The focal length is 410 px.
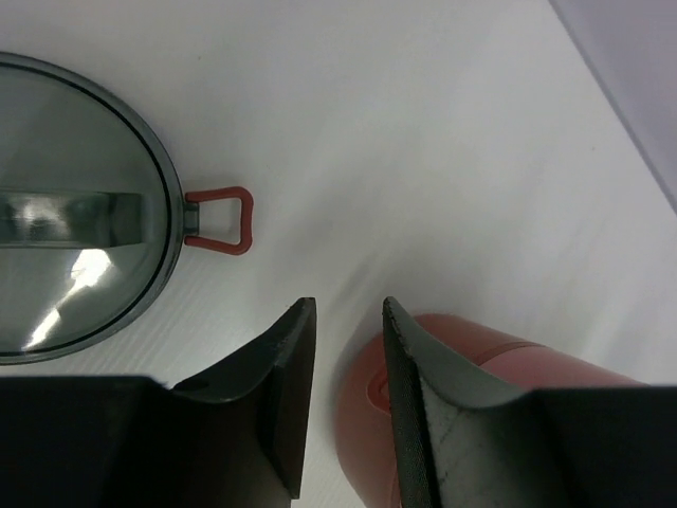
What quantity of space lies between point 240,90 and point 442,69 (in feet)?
0.476

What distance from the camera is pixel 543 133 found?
34.0 centimetres

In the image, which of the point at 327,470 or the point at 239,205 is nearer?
the point at 239,205

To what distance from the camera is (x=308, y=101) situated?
252 millimetres

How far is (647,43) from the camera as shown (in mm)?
326

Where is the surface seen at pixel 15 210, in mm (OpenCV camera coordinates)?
(-125, -17, 156)

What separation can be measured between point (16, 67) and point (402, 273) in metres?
0.239

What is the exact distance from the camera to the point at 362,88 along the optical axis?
0.266 m

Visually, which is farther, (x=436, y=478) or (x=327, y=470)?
(x=327, y=470)

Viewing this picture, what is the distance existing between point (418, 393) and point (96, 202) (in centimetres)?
16.1

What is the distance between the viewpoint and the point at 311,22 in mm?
247

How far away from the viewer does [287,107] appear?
247 mm

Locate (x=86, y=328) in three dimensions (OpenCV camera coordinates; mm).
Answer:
(-128, 37, 203)

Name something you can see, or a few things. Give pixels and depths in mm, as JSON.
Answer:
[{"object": "smoky grey round lid", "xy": [74, 212], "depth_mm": 165}]

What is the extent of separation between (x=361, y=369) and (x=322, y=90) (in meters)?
0.180

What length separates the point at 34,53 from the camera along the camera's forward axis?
7.55 inches

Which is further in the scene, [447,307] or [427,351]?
[447,307]

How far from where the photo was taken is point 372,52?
0.266 m
